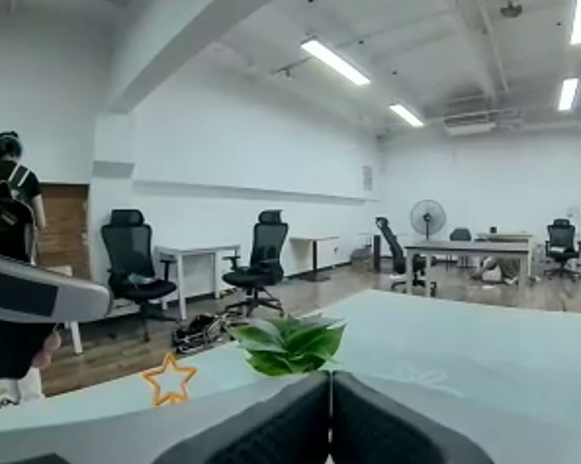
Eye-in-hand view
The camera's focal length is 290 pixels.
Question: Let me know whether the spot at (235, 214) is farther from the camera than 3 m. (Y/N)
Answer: Y

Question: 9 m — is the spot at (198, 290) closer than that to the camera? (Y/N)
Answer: Y

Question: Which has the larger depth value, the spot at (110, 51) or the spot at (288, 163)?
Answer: The spot at (288, 163) is more distant.

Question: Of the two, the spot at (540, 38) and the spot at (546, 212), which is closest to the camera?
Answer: The spot at (540, 38) is closer.

